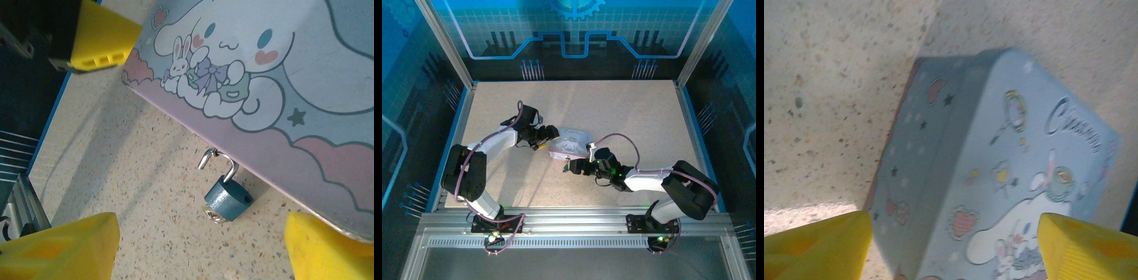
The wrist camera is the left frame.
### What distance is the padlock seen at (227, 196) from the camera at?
0.146 m.

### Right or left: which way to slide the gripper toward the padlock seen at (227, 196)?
Right.

